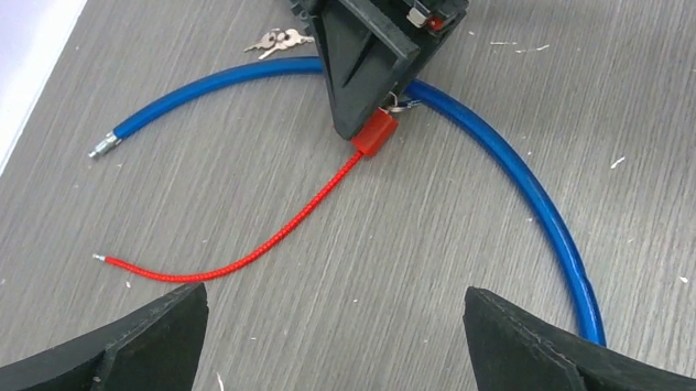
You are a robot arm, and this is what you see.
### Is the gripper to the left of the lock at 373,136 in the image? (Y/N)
Y.

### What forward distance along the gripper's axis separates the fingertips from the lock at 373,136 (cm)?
Still 18.0 centimeters.

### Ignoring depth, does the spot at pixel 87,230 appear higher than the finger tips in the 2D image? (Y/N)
Y.

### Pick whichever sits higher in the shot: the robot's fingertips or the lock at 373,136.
In the shot, the lock at 373,136 appears higher than the robot's fingertips.

